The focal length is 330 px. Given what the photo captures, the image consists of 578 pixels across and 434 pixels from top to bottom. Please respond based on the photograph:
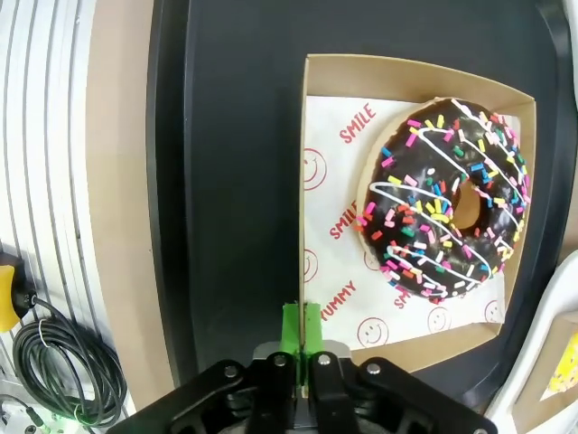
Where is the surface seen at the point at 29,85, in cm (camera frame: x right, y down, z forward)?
(-24.6, -13.7, 22.8)

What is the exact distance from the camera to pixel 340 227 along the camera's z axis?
0.498ft

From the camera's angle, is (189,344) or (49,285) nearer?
(189,344)

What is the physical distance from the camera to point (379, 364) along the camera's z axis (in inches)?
3.62

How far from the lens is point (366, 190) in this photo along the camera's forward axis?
134 millimetres

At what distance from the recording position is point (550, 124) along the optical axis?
0.15m

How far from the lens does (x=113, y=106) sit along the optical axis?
128mm

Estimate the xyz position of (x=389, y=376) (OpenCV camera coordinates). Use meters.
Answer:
(0.031, 0.044, 0.086)

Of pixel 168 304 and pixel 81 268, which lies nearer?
pixel 168 304

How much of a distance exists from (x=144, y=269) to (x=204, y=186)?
2.00 inches

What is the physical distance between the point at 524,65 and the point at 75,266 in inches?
15.52

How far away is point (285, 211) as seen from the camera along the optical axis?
0.485 feet

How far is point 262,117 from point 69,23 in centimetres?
24.9

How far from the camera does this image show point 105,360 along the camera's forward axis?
0.30 m

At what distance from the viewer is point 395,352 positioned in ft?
0.55

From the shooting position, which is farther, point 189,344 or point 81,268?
point 81,268

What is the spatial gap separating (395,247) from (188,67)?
11.7cm
